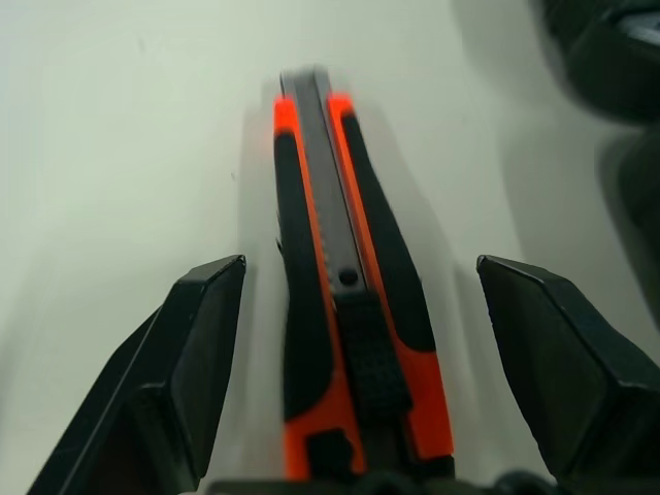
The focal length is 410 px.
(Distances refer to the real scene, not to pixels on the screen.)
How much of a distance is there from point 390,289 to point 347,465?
38 millimetres

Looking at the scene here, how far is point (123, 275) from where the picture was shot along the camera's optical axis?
10.8 cm

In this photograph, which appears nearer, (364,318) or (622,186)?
(364,318)

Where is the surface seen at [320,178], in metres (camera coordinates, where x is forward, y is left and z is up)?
(0.114, 0.003, 0.019)

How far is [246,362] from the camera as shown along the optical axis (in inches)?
3.93

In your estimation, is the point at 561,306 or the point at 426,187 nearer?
the point at 561,306

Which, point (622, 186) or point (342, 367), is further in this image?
point (622, 186)

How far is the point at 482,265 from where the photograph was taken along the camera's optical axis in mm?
104

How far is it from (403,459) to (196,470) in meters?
0.038

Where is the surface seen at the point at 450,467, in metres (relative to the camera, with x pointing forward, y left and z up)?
(0.077, -0.023, -0.042)

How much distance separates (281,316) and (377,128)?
7.0 centimetres

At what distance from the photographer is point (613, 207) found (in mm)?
121

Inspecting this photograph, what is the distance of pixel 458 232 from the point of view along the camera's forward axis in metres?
0.116

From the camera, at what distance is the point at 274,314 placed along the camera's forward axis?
10.7cm

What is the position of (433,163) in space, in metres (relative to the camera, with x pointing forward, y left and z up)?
(0.127, -0.032, 0.027)

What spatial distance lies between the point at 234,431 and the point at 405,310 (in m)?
0.048

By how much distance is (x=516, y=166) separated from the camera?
0.126m

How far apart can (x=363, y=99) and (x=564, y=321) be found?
0.100 metres

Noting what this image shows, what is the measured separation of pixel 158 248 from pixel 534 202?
10.9 centimetres

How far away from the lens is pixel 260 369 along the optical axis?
10.0 cm

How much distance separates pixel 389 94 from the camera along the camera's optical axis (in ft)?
0.464

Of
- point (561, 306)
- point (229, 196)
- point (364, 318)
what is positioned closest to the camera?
point (561, 306)

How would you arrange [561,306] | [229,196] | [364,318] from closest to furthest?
[561,306] < [364,318] < [229,196]
